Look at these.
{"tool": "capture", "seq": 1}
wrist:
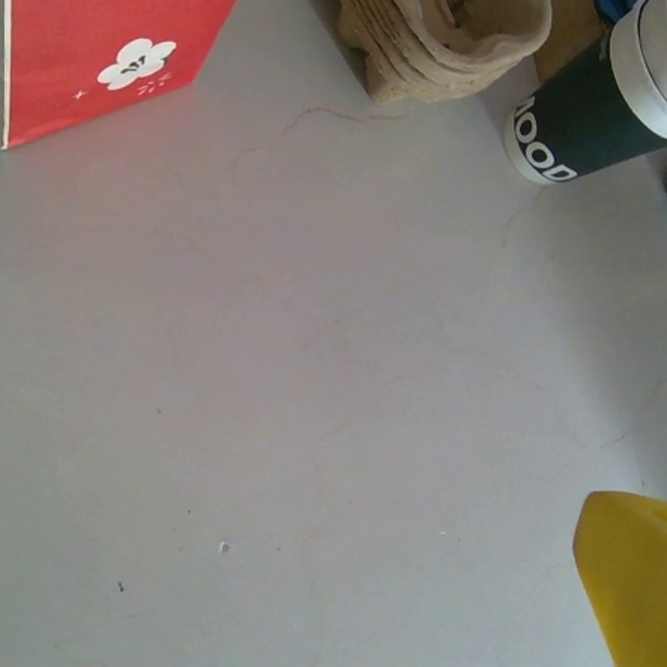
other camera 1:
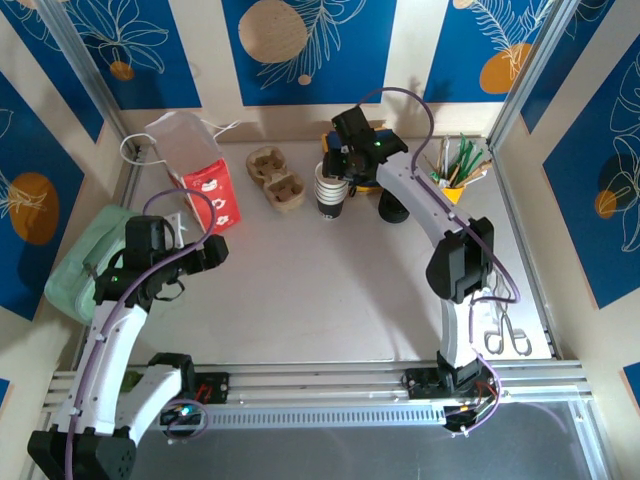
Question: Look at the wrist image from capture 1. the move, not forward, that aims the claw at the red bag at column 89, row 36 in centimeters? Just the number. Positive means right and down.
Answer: [-7.0, -6.8]

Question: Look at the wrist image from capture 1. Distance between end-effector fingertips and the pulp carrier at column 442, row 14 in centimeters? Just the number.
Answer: 34.8

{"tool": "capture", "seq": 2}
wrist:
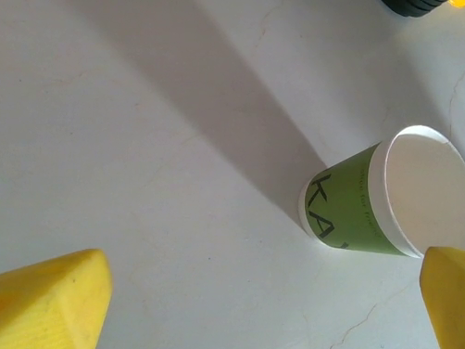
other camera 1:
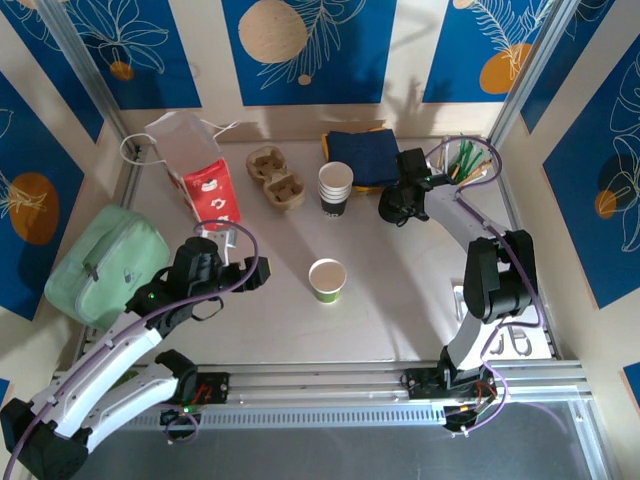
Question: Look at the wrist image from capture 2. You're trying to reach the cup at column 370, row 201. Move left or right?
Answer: right

